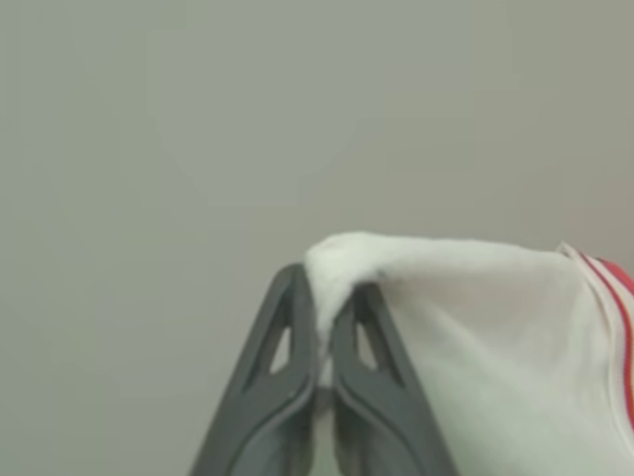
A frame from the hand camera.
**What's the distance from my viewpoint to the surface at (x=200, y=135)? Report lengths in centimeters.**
Approx. 33.0 cm

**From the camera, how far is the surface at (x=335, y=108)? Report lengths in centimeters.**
Approx. 33.9 cm

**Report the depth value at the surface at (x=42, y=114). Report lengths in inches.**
Approx. 12.4 in

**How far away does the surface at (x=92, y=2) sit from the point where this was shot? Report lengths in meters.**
Approx. 0.310 m

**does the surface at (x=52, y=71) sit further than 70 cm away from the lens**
Nope

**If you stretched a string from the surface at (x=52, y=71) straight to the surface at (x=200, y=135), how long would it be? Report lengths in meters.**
Approx. 0.074 m

